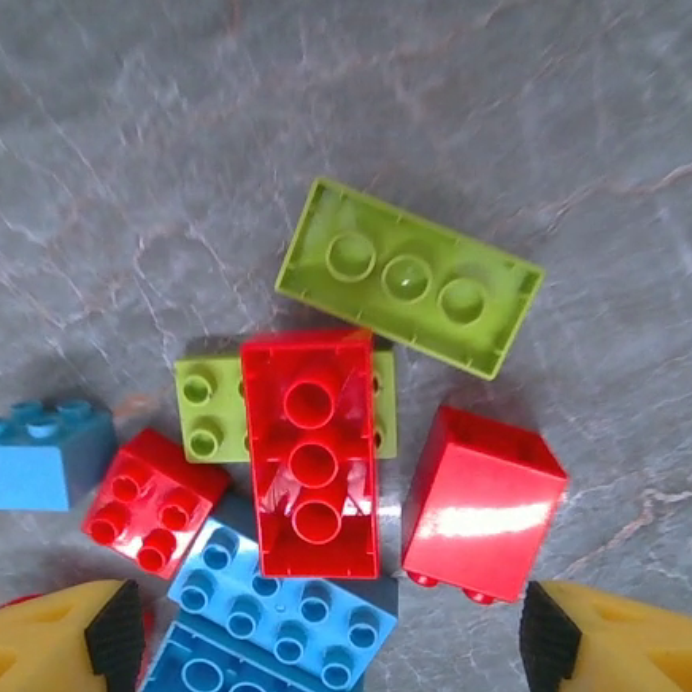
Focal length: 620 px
<question>Which way is the lime green lego seen at (440, 292) from the gripper, left or right?</question>
<answer>The lime green lego seen at (440, 292)? right.</answer>
<question>Give the along-axis distance from the fingertip plane to the lime green lego seen at (440, 292). (Unit: mm)</question>
<answer>Close to 88 mm.</answer>
